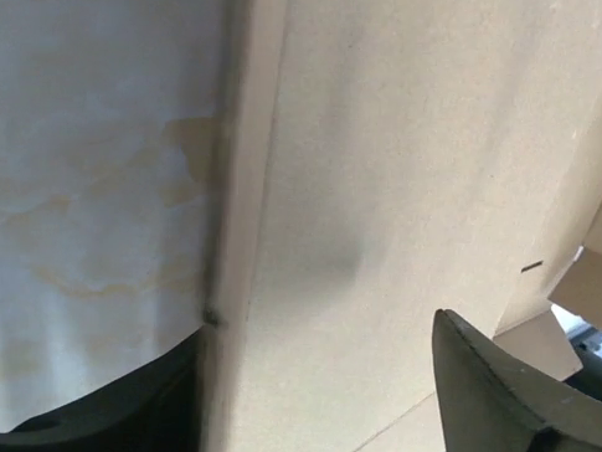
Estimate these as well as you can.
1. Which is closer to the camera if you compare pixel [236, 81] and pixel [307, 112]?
pixel [307, 112]
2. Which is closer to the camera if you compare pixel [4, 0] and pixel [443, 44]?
pixel [4, 0]
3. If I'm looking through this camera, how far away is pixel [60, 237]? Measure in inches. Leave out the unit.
6.5
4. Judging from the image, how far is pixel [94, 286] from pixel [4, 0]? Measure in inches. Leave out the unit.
3.5
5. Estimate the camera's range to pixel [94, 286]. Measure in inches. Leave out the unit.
7.1
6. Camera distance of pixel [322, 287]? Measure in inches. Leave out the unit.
6.8
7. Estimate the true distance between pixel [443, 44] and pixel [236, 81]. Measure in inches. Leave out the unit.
2.6
